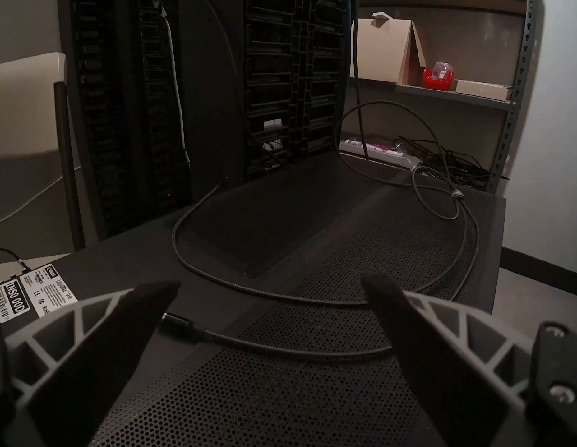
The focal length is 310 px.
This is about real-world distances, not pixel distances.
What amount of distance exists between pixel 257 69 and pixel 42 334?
437mm

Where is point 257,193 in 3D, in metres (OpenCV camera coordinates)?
(-0.041, -0.041, 0.409)

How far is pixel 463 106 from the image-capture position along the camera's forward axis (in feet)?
4.17

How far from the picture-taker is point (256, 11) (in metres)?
0.37

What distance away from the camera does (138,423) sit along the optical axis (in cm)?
14.5

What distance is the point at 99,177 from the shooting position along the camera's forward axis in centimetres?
89.1

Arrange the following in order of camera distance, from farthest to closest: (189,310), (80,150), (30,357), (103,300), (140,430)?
(80,150)
(189,310)
(140,430)
(103,300)
(30,357)

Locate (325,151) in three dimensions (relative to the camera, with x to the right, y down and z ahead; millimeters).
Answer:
(82, -154, 642)

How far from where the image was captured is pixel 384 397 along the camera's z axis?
17.4 cm

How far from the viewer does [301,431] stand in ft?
0.51

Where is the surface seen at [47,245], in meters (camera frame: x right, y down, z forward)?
(-0.829, 0.084, 0.926)

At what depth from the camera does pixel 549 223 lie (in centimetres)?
123.2

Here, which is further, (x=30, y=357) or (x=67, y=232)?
(x=67, y=232)

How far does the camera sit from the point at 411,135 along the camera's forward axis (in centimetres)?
144.8

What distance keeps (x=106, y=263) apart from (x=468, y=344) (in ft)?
0.92

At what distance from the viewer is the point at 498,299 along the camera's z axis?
1252 mm

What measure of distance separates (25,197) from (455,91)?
1.55 metres

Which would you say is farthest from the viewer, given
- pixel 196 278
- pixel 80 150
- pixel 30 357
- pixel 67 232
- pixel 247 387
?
pixel 67 232

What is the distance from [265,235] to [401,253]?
14.0 cm

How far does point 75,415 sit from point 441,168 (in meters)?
1.45

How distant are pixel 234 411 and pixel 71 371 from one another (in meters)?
0.12

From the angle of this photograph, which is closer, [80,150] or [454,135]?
[80,150]
